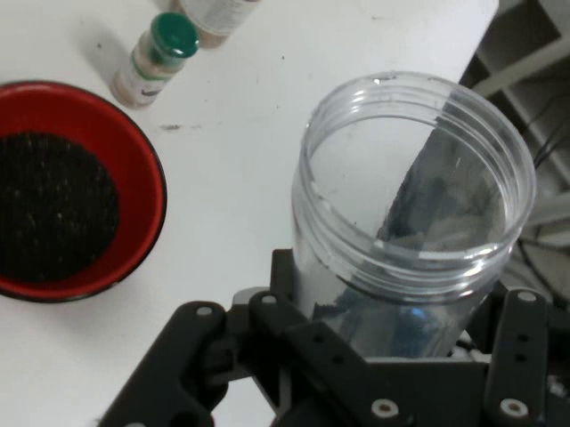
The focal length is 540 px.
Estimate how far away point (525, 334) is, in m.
0.123
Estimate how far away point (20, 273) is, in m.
0.372
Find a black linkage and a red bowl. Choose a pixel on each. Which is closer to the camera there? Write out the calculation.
Black linkage: at (295, 357), depth ≈ 11.3 cm
Red bowl: at (134, 168), depth ≈ 42.0 cm
Comparison: 11.3 < 42.0
Answer: black linkage
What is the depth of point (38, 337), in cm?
40.0
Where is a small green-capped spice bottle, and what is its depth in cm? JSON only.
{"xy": [156, 55], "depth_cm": 40.0}
